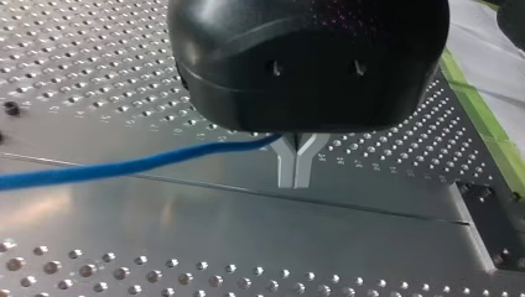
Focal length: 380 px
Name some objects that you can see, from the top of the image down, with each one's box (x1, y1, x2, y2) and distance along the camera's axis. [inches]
1. green tape: [440, 50, 525, 197]; 18.9 in
2. black screw: [4, 101, 20, 116]; 11.5 in
3. black metal bracket: [456, 182, 525, 272]; 14.3 in
4. black screw: [479, 187, 494, 198]; 15.9 in
5. black screw: [493, 249, 510, 265]; 13.6 in

